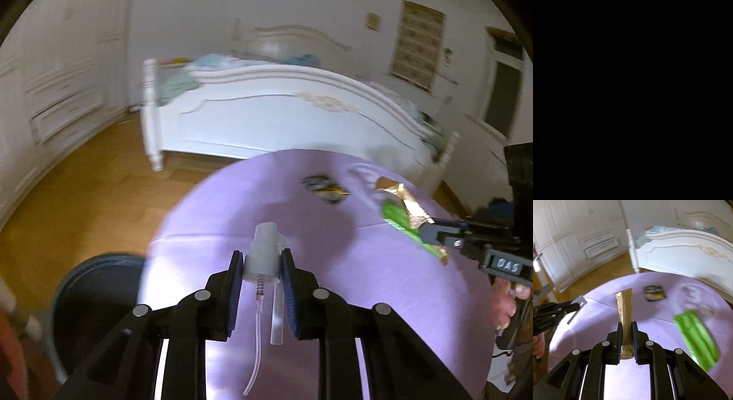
> I need to know if the green wrapper at (697, 338) is closer than 10 centimetres to the camera.
[A] No [B] Yes
A
> Estimate the camera's range to pixel (611, 291).
[A] 64.3 centimetres [B] 31.5 centimetres
B
> If you measured from the camera, would the dark crumpled wrapper at (654, 293) or the gold sachet at (625, 308) be closer?
[A] the gold sachet [B] the dark crumpled wrapper
A
> Under 71 centimetres from the camera, pixel (554, 283)?
[A] Yes [B] No
B
> Please report the distance between the lens and pixel (602, 346).
[A] 7.0 centimetres [B] 14.4 centimetres
A
> Report the depth value at pixel (675, 239).
[A] 69.6 centimetres [B] 37.9 centimetres
A
> How far off is pixel (544, 290) from whoever took this picture?
[A] 34.4 centimetres [B] 53.1 centimetres [C] 81.7 centimetres
B
> does pixel (611, 263) sit further than 110 centimetres away from the lens
[A] No [B] Yes
B
